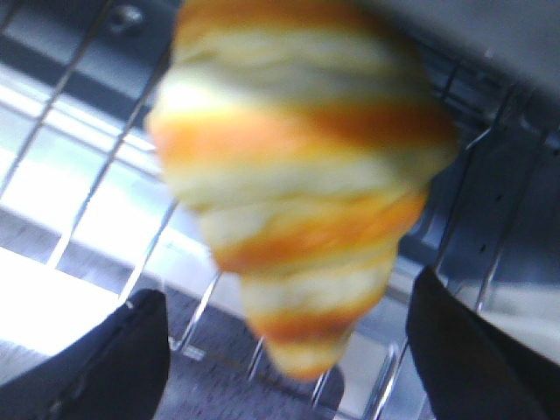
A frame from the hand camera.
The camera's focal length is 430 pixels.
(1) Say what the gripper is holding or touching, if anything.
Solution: The gripper does not appear to be holding anything, as its two dark tips are apart with no object clearly between them.
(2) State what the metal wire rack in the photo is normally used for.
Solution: A wire rack like this is normally used to hold or support items while letting air pass around them.
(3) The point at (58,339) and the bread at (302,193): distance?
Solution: Around 15.1 cm.
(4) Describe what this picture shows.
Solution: A blurry close-up shows a croissant-like object with orange-brown and cream bands above a metal wire rack, with two dark gripper tips at the bottom of the view.
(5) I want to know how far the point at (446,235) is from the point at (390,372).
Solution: Around 6.5 cm.
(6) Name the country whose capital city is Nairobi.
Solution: Kenya
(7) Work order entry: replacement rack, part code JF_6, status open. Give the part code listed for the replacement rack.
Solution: JF_6
